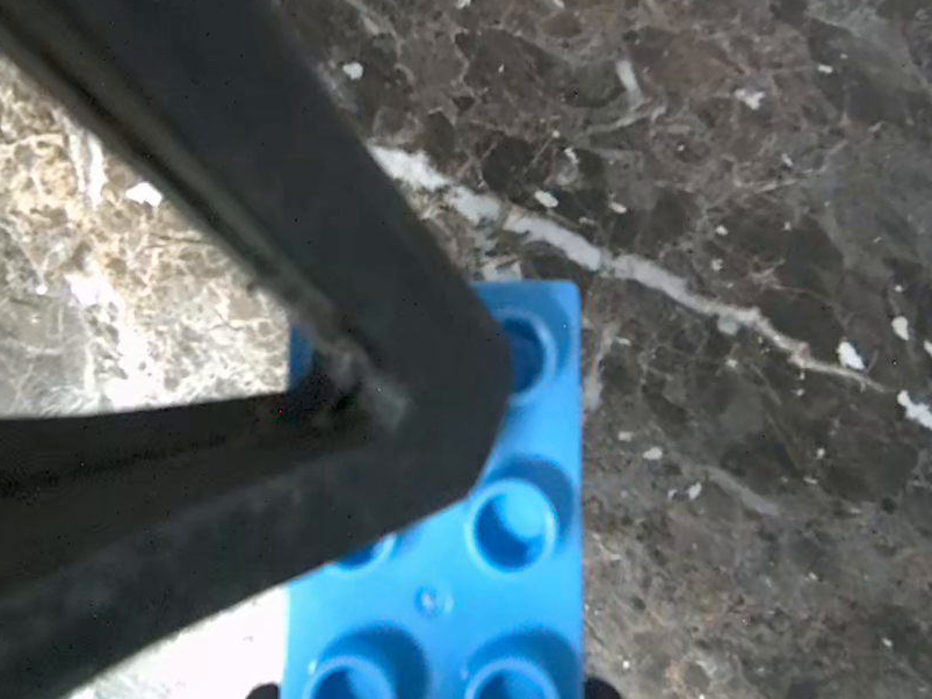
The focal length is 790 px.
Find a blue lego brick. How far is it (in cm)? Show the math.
Location: (434, 663)
Edges: (290, 614), (582, 614)
Apparent span = 582 - 290 = 292 px
True span ≈ 2.9 cm
Depth = focal length · true span / apparent span = 790 · 2.9 / 292 = 7.8 cm
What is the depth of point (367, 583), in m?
0.079
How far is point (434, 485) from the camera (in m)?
0.070
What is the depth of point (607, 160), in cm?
18.5
